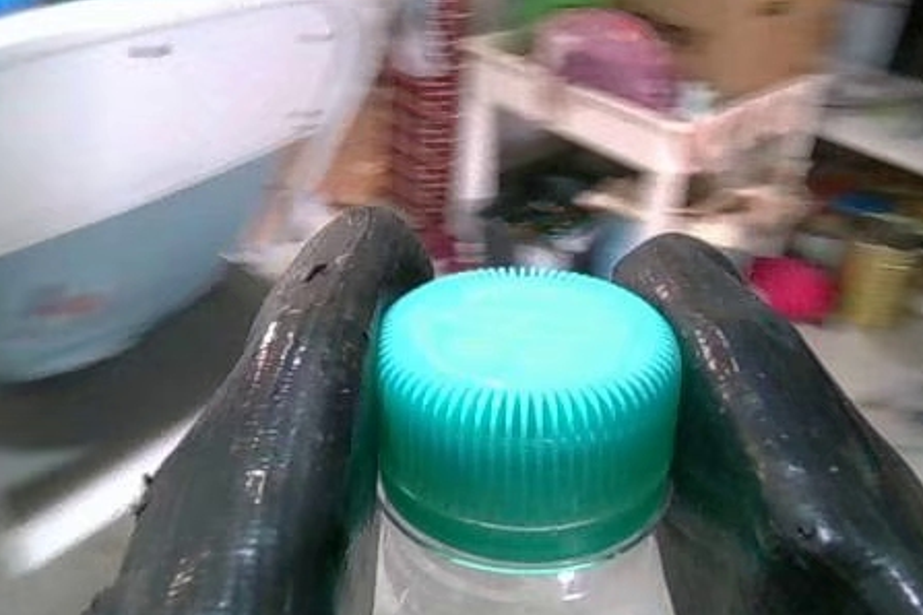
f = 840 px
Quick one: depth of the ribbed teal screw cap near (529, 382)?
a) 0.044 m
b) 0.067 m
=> b)
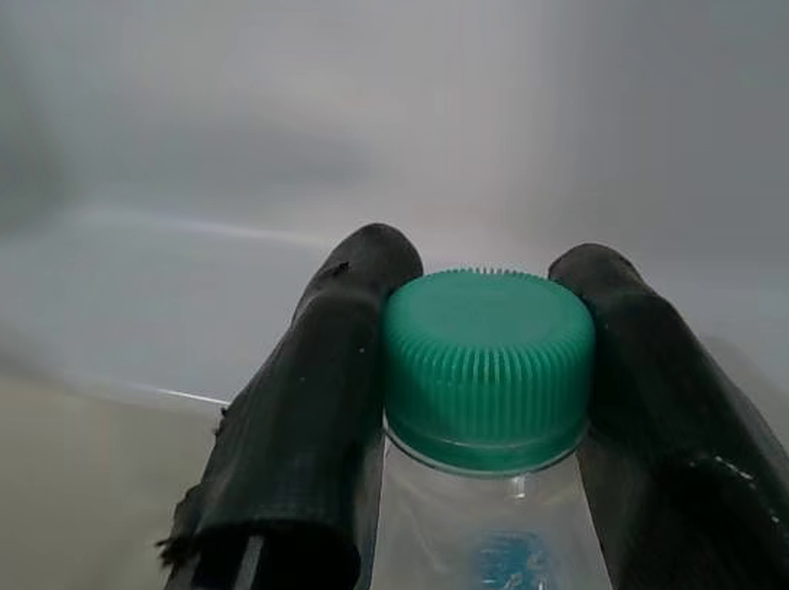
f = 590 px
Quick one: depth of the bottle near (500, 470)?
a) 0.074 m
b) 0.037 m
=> a)
